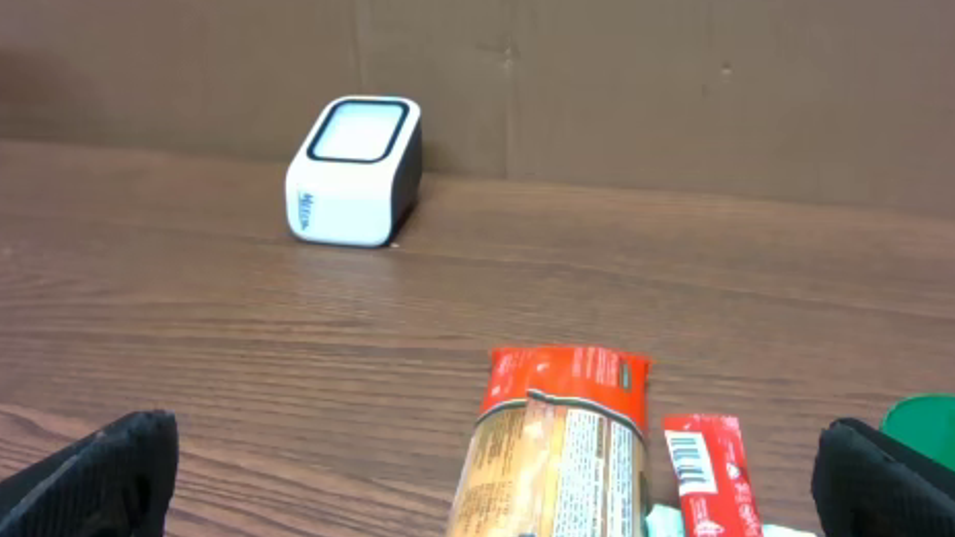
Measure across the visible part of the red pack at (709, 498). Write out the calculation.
Physical size ~ 2.8 cm
Edge pixels: (682, 504), (750, 490)
Apparent size = sqrt((750 - 682)**2 + (504 - 490)**2) = 69 px
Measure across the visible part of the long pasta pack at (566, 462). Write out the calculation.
Physical size ~ 7.9 cm
Edge pixels: (466, 462), (645, 462)
Apparent size = 645 - 466 = 179 px
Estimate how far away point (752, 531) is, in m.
0.244
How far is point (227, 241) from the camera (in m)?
0.547
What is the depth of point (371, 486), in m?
0.317
